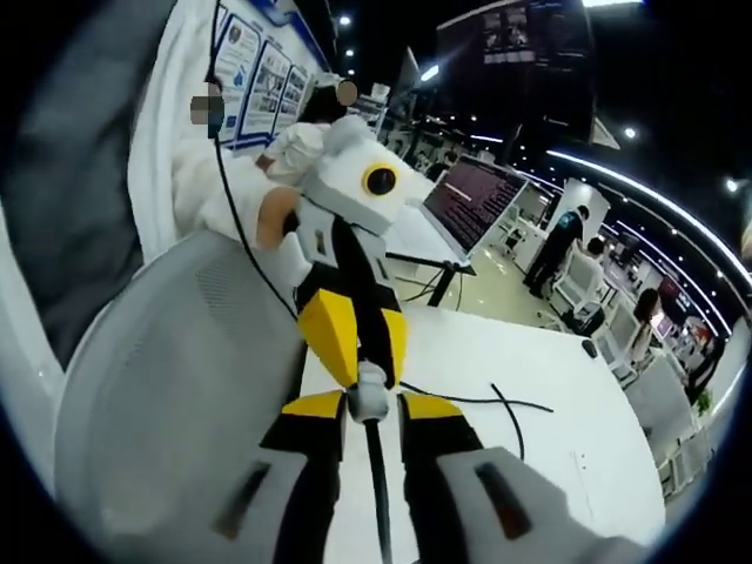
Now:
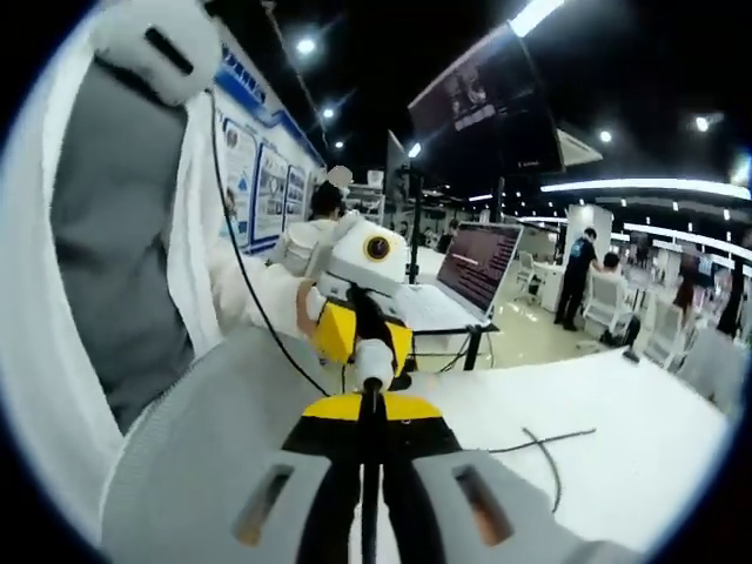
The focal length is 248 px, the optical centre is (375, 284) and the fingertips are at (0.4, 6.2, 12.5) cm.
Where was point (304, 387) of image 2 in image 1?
[271, 303]
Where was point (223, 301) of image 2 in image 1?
[179, 200]
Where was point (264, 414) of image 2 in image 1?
[229, 334]
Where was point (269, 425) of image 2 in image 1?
[235, 348]
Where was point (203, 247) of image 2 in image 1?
[171, 140]
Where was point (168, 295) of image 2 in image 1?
[124, 185]
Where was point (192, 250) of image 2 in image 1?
[158, 140]
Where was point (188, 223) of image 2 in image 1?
[159, 112]
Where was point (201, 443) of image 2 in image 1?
[152, 367]
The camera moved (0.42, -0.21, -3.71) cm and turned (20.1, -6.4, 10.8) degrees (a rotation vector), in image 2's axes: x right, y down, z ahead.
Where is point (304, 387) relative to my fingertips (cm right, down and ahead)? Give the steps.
In image 1: (271, 303)
Lens distortion: too large to triangulate
Estimated depth ≈ 32.8 cm
Right of the camera ≈ -10.3 cm
Down from the camera ≈ 14.9 cm
From the fingertips = (right, down, depth) - fingertips = (-10.3, 14.9, 32.8) - (0.4, 6.2, 12.5) = (-10.7, 8.7, 20.3) cm
Between the fingers? no
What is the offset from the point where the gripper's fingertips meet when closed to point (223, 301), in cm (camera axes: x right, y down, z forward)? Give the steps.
In image 1: (179, 200)
Lens distortion: too large to triangulate
Estimated depth ≈ 27.6 cm
Right of the camera ≈ -19.6 cm
Down from the camera ≈ 2.2 cm
From the fingertips = (right, down, depth) - fingertips = (-19.6, 2.2, 27.6) - (0.4, 6.2, 12.5) = (-20.0, -4.0, 15.1) cm
Between the fingers? no
